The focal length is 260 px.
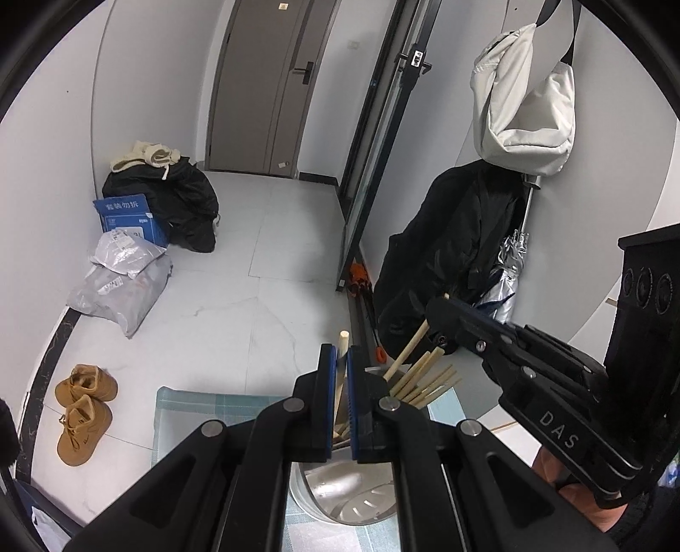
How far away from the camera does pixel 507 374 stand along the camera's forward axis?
0.280 feet

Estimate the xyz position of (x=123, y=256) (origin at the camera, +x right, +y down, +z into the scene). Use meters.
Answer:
(-0.841, -0.129, 0.760)

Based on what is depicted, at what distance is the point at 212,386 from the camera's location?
2.306 feet

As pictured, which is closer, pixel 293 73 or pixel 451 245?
pixel 451 245

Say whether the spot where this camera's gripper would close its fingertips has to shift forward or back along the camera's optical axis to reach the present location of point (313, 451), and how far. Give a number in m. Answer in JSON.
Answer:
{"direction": "back", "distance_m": 0.066}

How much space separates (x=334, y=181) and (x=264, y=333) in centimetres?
177.9

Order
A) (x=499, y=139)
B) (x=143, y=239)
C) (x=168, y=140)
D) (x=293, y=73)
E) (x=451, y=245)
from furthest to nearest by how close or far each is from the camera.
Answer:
(x=293, y=73)
(x=168, y=140)
(x=143, y=239)
(x=451, y=245)
(x=499, y=139)

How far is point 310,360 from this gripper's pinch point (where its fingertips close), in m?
0.784

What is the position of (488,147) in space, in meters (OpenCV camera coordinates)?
(0.215, -0.206, 0.293)

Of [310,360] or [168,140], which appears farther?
[168,140]

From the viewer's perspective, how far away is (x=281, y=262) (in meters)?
1.249

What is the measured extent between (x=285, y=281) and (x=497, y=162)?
3.216 feet

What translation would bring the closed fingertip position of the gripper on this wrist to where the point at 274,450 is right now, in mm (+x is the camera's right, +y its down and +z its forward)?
(-17, 7, -74)

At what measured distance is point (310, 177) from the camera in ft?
7.306

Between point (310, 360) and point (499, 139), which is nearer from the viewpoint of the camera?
point (499, 139)

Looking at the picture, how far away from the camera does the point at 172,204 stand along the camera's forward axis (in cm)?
88.5

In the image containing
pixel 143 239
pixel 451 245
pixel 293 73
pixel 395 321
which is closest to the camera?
pixel 451 245

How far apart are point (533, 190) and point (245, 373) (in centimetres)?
90.3

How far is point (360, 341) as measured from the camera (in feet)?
3.240

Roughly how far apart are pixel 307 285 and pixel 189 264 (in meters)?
0.564

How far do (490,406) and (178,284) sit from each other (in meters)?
1.149

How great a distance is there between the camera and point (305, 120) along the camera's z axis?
186.6 cm

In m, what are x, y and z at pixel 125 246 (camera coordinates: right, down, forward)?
(-0.851, -0.171, 0.775)

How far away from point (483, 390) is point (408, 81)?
0.864 m

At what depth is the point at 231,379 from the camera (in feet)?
2.433

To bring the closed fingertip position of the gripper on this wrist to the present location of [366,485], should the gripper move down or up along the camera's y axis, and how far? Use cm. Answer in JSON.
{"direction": "down", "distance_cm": 13.7}

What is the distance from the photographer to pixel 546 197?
1.107 ft
